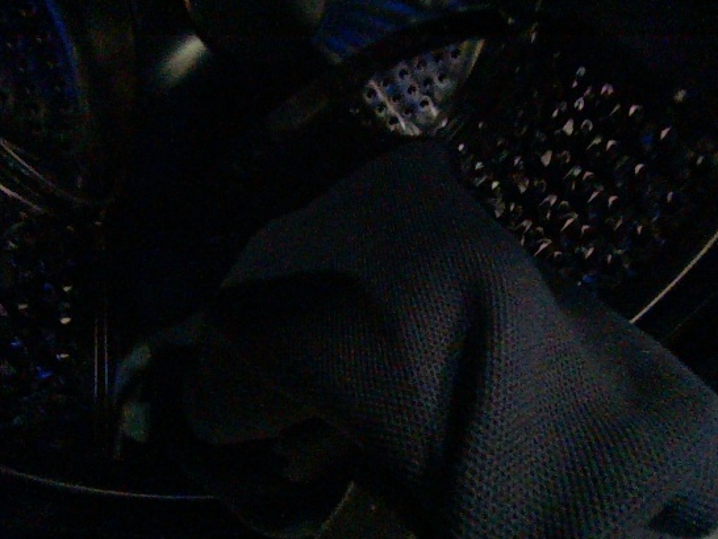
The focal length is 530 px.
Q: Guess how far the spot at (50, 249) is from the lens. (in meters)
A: 0.432
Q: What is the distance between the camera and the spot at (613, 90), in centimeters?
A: 39.9
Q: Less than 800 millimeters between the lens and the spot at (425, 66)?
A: yes
